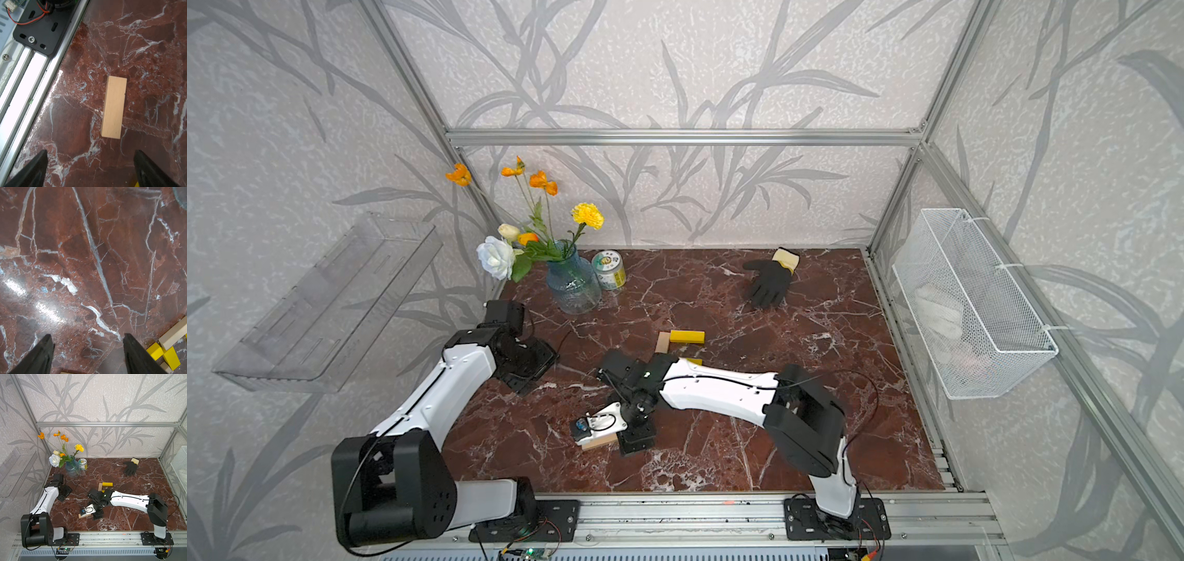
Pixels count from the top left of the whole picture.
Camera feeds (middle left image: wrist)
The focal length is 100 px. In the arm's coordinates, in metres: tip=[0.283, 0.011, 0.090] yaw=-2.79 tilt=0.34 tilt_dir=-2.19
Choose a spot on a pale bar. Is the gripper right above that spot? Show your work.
Pale bar: pixel (175, 335)
Spot straight below the gripper: (74, 299)
Error right in the picture ~ 0.233 m
Error up in the picture ~ -0.110 m
Picture right, in the arm's axes = (cos(yaw), sin(yaw)) = (cos(-2.79), sin(-2.79)) = (-0.939, -0.344)
Picture up, in the arm's axes = (-sin(yaw), cos(yaw)) = (0.344, -0.939)
Move = error right * picture right + error up * picture up = 0.233 * (-0.939, -0.344) + (-0.110) * (0.344, -0.939) = (-0.257, 0.023) m
New position = tip + move = (0.283, 0.011) + (-0.257, 0.023) = (0.026, 0.034) m
Length of the move = sqrt((-0.257)**2 + 0.023**2) = 0.258 m
Lined up (within 0.02 m)? 0.258 >= 0.02, so no
